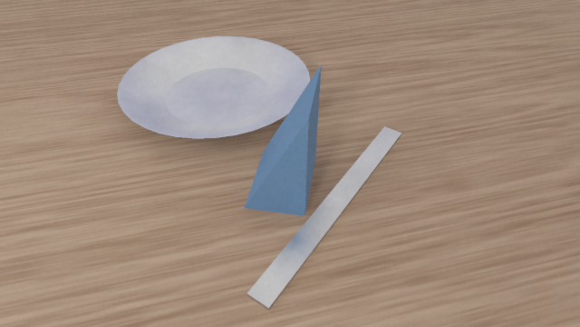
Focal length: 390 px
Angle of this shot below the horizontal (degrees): 43
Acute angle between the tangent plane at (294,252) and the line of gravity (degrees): 90
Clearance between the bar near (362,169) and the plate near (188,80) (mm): 65
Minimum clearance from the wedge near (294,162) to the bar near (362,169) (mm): 4
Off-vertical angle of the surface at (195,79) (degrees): 90
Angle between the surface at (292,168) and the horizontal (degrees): 90
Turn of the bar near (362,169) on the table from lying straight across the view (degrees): 56
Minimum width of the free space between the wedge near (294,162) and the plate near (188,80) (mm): 11
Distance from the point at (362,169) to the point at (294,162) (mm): 79
